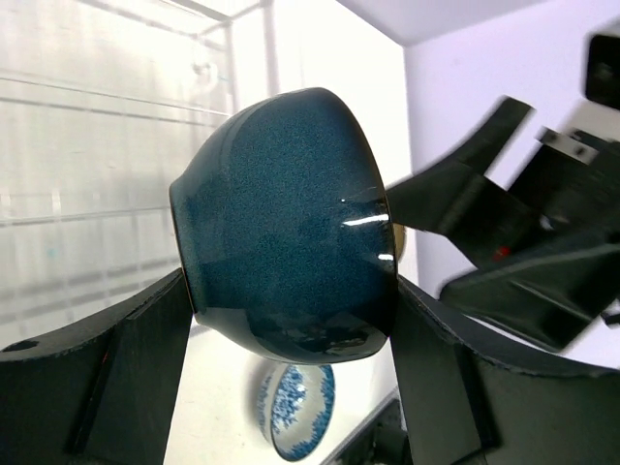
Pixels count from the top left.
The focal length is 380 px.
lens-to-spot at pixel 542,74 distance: 703 millimetres
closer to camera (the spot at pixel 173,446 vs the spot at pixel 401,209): the spot at pixel 401,209
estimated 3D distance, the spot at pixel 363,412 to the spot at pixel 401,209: 520 millimetres
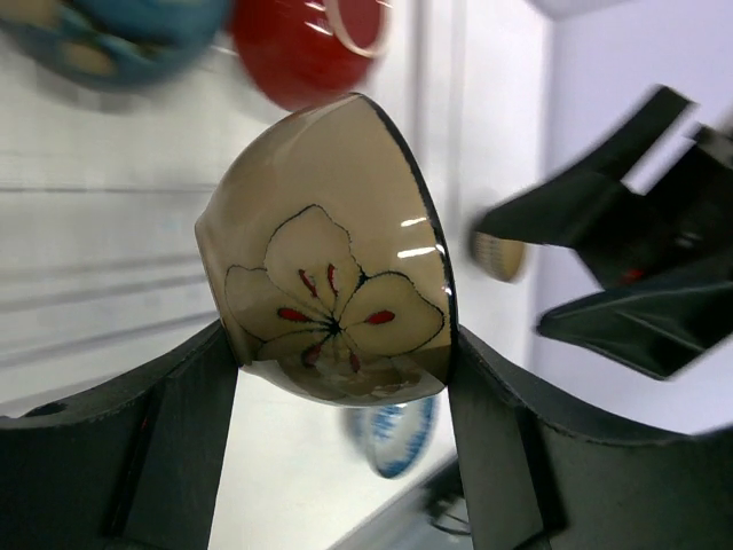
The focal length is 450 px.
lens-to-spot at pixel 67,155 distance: 261 millimetres
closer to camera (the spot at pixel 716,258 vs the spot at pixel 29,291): the spot at pixel 716,258
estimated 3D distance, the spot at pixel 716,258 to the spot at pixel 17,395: 366 millimetres
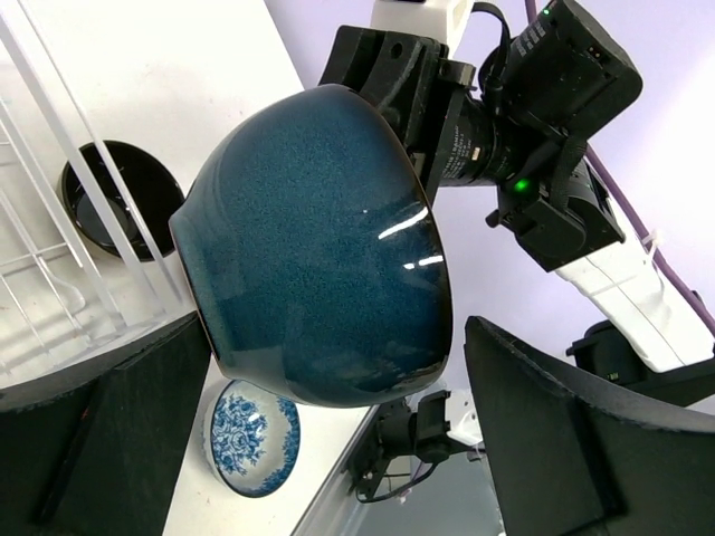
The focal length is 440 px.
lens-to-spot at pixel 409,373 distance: 127 millimetres
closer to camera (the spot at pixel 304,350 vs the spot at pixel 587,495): the spot at pixel 587,495
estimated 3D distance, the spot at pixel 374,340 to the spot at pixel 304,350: 20 millimetres
